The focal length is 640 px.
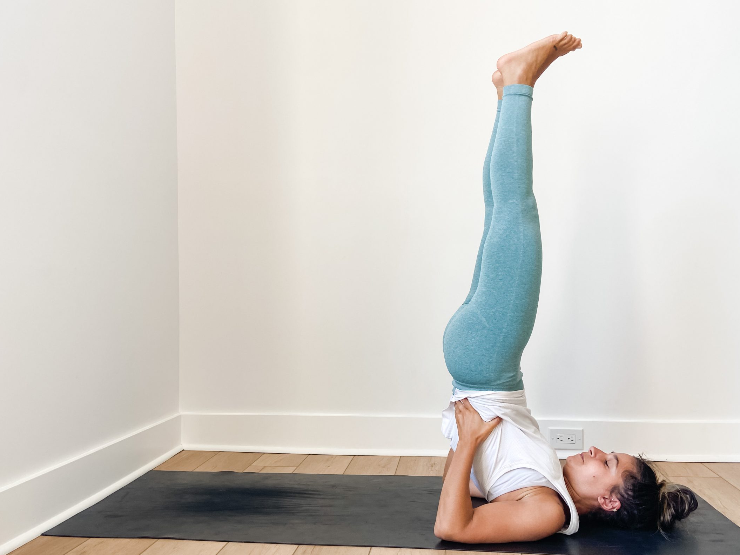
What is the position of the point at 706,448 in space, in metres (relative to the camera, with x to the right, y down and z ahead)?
(1.34, 0.68, 2.54)

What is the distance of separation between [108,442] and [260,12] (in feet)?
6.28

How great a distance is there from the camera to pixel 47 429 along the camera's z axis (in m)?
1.87

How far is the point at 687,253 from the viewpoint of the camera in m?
2.59

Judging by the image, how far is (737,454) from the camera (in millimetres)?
2521

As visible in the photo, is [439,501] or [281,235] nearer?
[439,501]

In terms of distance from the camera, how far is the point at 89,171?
7.04ft

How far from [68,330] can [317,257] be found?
1094 mm

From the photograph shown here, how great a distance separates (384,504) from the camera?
2.02m

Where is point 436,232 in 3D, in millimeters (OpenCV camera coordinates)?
(280, -191, 2704)

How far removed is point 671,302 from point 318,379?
1488mm

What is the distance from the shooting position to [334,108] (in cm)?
278

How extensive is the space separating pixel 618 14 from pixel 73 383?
8.14 ft

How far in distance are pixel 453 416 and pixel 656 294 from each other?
1.18 meters

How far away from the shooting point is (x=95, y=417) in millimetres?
2142

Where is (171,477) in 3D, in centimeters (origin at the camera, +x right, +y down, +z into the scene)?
(-74, 75, 234)

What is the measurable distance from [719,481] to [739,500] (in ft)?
0.67

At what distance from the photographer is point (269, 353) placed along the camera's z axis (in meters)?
2.78

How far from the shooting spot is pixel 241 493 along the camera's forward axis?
2.13m

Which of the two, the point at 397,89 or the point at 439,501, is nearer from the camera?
the point at 439,501

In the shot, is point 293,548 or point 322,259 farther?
point 322,259
